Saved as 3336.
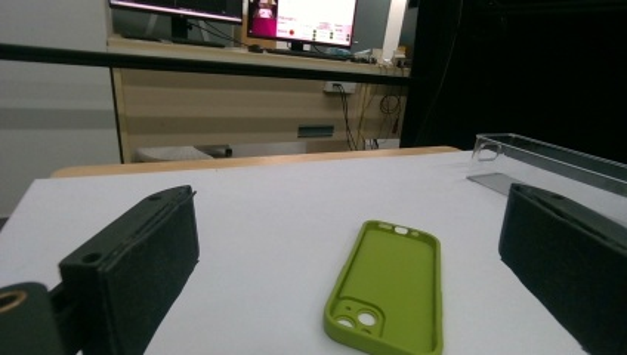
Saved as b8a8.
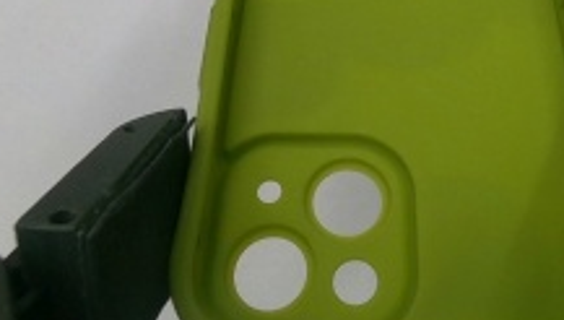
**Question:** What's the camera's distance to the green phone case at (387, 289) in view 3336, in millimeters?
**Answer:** approx. 253 mm

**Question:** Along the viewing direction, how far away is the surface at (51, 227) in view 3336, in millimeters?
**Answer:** approx. 282 mm

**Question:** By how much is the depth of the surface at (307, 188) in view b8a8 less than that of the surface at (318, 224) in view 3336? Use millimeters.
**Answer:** 247 mm

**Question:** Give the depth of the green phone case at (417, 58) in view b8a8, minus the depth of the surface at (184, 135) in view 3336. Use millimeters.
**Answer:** -1314 mm

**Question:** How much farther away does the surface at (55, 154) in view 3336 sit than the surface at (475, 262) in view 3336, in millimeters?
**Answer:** approx. 887 mm

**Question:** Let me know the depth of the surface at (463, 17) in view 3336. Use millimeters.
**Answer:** approx. 1305 mm

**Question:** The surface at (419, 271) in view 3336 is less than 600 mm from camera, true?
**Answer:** yep

